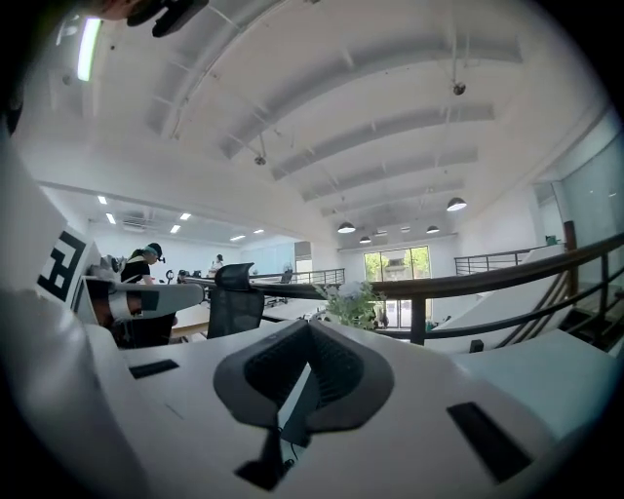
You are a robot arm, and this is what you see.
In camera coordinates, the spot at pixel (226, 332) has a depth of 0.74 meters.
The spot at pixel (184, 170) has a depth from the camera of 2.23 meters.
From the spot at pixel (226, 332) to the spot at pixel (314, 156) it is 3.70 meters.
As the crow flies, the spot at pixel (315, 173) to the spot at pixel (427, 270) is 6.10 meters.
The vector from the spot at pixel (221, 187) to the spot at pixel (184, 170) has a length of 0.89 meters.
The camera is separated from the spot at pixel (315, 173) by 3.88 meters.
Comparing how far the spot at pixel (427, 270) and the spot at pixel (221, 187) are from the camera, the farther is the spot at pixel (427, 270).
